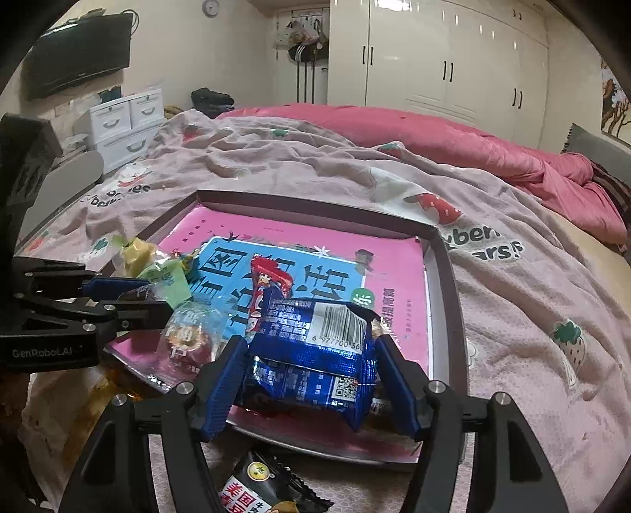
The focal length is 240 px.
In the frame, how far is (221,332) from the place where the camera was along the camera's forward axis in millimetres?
145

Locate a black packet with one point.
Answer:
[260, 485]

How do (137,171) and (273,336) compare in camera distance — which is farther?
(137,171)

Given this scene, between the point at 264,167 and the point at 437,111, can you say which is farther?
the point at 437,111

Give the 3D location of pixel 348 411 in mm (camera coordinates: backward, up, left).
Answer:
(-90, -57, -15)

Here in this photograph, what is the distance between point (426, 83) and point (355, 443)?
2694 mm

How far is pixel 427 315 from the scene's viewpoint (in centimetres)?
18.1

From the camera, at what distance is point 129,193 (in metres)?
0.32

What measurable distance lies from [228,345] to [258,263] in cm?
8.0

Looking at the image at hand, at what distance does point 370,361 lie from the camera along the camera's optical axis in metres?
0.10

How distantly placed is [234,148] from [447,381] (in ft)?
1.84

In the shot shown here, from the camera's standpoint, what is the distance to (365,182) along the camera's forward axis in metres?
0.34

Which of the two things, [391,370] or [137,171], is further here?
[137,171]

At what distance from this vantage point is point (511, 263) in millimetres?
204

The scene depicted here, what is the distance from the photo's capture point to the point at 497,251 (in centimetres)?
21.9

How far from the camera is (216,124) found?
53.8cm

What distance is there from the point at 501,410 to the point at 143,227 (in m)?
0.38

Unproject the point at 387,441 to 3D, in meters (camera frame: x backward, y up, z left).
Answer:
(-0.105, -0.090, -0.040)

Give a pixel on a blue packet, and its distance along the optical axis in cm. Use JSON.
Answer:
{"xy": [315, 355], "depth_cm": 10.1}
